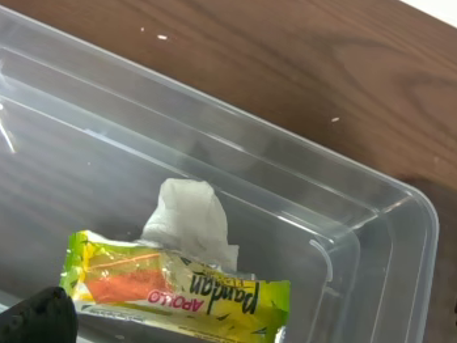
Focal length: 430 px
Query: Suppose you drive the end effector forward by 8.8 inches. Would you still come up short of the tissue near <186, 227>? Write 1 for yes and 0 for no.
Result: 0
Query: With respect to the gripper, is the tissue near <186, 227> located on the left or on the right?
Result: left
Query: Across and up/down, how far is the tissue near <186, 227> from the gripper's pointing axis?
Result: 1.9 inches left, then 3.3 inches down
